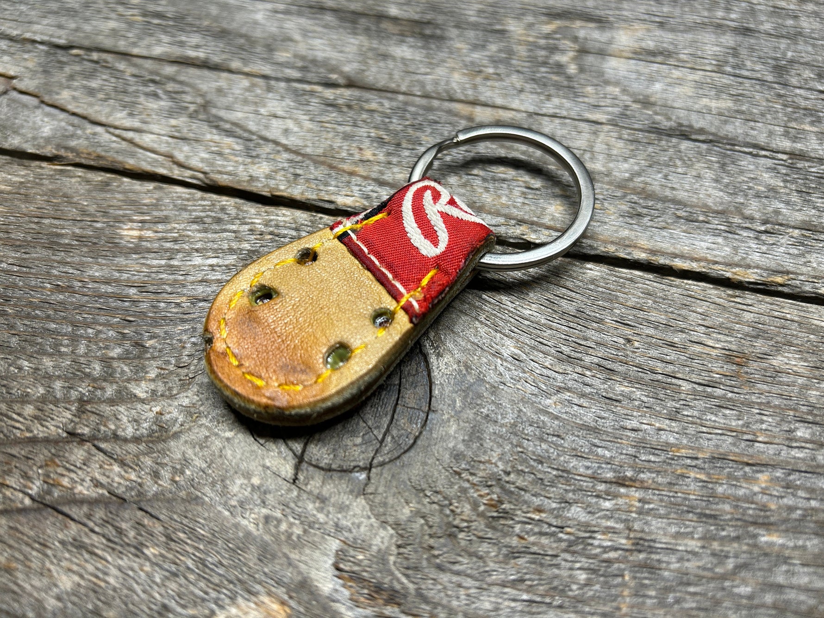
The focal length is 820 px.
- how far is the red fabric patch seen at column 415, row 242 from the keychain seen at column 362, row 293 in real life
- 0.5 inches
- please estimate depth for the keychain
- 5.5 inches
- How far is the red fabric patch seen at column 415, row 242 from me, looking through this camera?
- 5.7 inches
